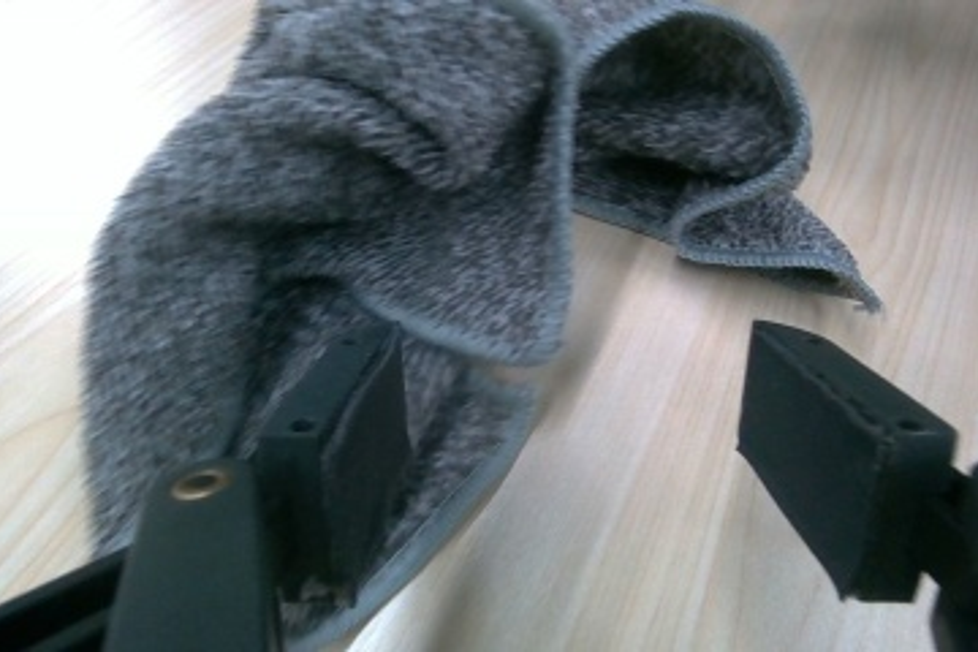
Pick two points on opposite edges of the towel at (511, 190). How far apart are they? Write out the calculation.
Physical size ≈ 17.5 cm
Endpoints: (87, 451), (761, 37)
Apparent size = √((761 - 87)² + (451 - 37)²) = 791 px
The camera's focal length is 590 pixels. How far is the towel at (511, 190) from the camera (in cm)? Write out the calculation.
Depth = focal length · physical size / apparent size = 590 · 17.5 / 791 = 13.1 cm
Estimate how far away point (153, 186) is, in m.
0.108
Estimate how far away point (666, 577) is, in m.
0.130
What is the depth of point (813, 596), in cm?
12.9
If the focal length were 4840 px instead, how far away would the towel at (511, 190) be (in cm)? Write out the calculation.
Depth = focal length · physical size / apparent size = 4840 · 17.5 / 791 = 107.1 cm
